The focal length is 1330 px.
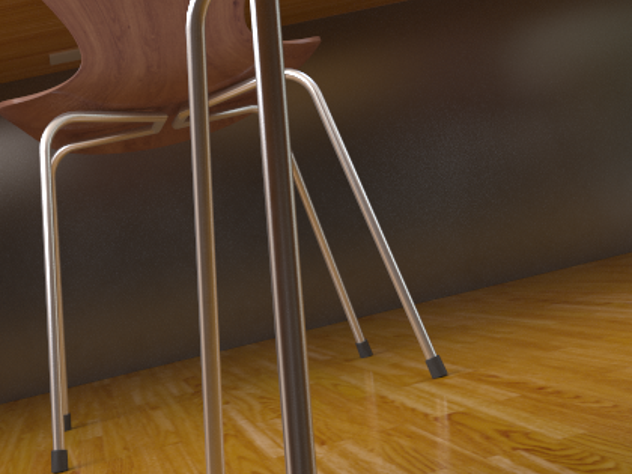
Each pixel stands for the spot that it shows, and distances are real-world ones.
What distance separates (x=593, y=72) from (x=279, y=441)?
152 cm

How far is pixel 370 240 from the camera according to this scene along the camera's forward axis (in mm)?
2475

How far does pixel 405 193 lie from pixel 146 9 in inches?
44.8

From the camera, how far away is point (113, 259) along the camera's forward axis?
7.84 ft

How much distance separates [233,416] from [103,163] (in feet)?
3.29

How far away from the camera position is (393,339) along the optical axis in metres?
1.94

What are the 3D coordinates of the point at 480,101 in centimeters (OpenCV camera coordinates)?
(31, -26, 252)

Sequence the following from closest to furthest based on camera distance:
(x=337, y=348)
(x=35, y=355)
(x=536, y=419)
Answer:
1. (x=536, y=419)
2. (x=337, y=348)
3. (x=35, y=355)

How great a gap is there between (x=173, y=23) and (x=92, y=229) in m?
1.01

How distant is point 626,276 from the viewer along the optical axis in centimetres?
210

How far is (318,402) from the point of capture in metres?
1.45

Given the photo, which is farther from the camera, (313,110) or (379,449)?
(313,110)

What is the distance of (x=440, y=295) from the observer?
2.50 metres

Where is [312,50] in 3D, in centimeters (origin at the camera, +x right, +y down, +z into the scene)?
(0, -21, 153)

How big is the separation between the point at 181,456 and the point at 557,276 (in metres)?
1.25

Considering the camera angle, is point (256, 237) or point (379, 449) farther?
point (256, 237)

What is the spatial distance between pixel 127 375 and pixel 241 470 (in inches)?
49.2

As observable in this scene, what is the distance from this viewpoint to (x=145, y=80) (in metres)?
1.44

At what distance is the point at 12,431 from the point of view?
186 cm

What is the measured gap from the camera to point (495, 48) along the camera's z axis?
253 cm

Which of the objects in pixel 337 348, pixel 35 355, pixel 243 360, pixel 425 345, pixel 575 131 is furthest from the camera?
pixel 575 131

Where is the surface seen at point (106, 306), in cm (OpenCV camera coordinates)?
(-38, 12, 239)

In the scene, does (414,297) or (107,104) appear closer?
(107,104)
